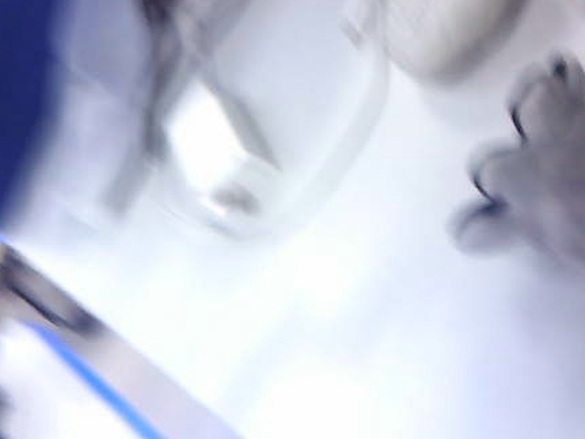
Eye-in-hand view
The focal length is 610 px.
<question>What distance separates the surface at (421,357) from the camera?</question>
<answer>Depth: 27.9 cm.</answer>
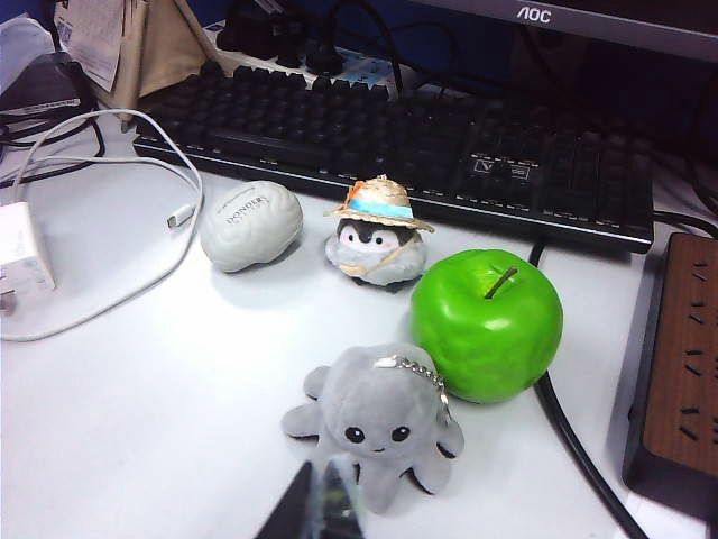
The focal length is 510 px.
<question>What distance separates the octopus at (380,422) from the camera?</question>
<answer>Depth: 22.7 cm.</answer>
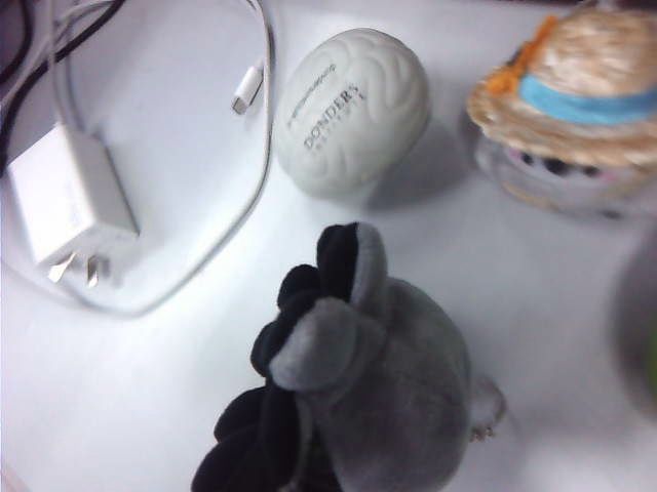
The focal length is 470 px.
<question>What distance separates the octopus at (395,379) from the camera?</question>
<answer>Depth: 10.1 cm.</answer>
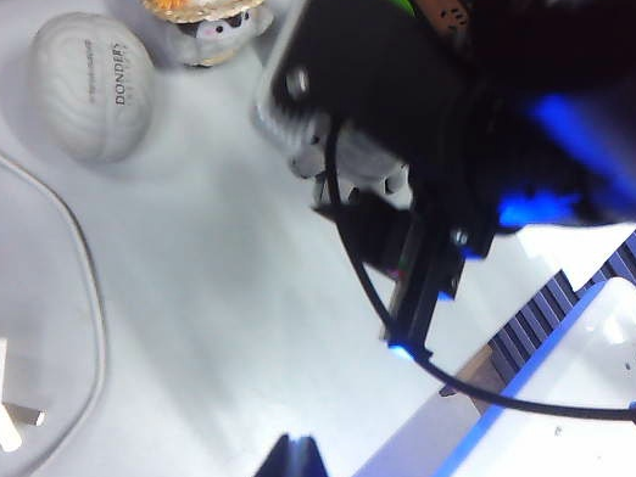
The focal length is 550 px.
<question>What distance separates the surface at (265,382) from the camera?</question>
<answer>Depth: 30.4 cm.</answer>
